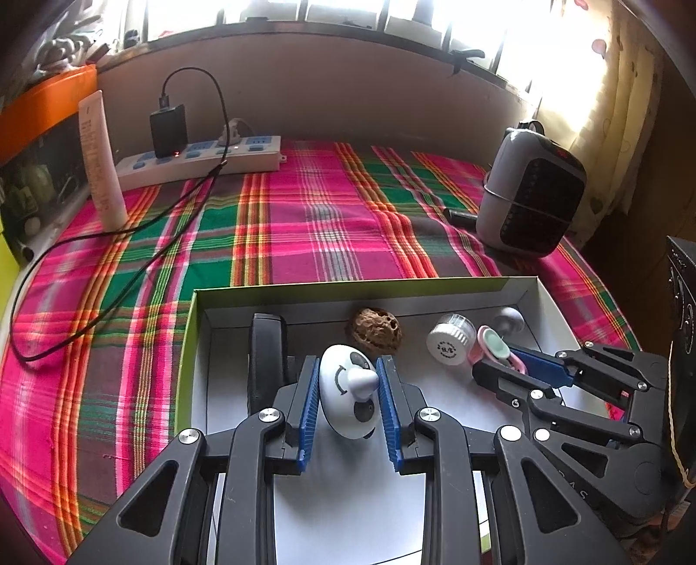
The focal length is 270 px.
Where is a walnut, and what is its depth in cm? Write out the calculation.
Pixel: (373, 328)
Opposite edges: (353, 316), (399, 344)
Size in the image = √((399 − 353)² + (344 − 316)²) = 54 px
Actual size ≈ 2.9 cm
Depth = focal length × actual size / size in the image = 270 × 2.9 / 54 = 14.5 cm
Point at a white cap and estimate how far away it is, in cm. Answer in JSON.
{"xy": [450, 344], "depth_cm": 14.3}
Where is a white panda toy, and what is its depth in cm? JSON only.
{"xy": [349, 381], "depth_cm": 10.9}
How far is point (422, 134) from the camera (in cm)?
45.3
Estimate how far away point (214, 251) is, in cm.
18.9
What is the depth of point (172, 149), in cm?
25.4
